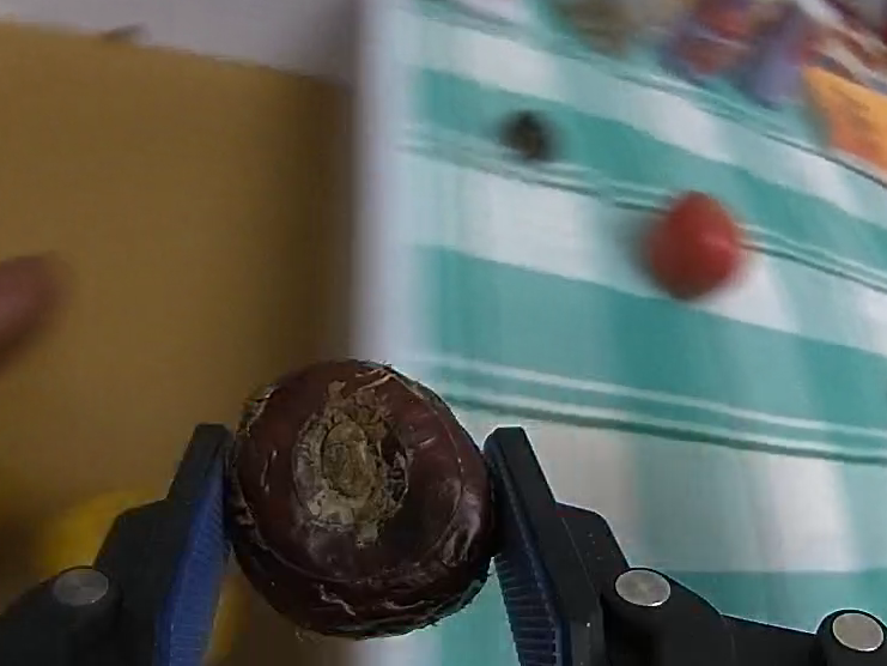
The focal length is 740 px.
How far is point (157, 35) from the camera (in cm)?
44.6
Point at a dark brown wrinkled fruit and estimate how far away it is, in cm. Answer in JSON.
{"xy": [362, 520], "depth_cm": 9.4}
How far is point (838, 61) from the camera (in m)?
1.086
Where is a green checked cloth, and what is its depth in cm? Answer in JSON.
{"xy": [747, 455], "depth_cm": 37.1}
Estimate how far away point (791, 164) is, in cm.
60.6
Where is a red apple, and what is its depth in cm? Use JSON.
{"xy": [694, 249], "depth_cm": 40.8}
